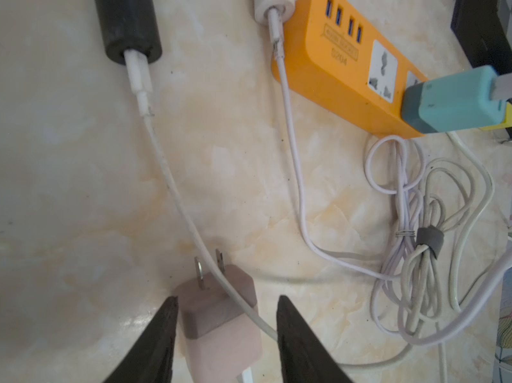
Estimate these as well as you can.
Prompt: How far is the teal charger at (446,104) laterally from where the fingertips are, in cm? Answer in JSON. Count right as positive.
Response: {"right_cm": 14.8}

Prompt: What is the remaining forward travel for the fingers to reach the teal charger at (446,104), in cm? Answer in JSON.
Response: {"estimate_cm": 9.2}

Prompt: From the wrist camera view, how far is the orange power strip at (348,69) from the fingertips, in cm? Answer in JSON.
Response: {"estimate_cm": 15.0}

